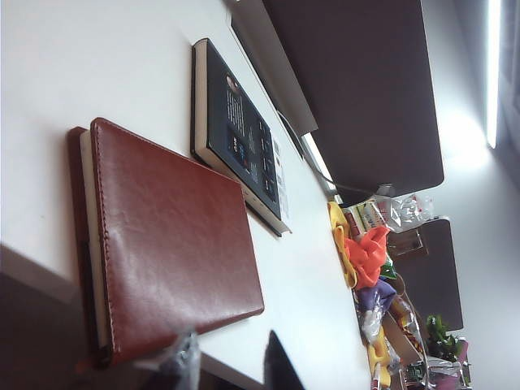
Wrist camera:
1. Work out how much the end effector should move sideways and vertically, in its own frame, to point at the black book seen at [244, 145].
Left by 24 millimetres, down by 93 millimetres
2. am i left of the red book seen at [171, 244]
No
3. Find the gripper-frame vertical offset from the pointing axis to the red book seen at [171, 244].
Down by 81 millimetres
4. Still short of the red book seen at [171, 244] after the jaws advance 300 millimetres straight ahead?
No
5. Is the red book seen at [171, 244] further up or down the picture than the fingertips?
Up
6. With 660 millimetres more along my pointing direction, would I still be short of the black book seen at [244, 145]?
No
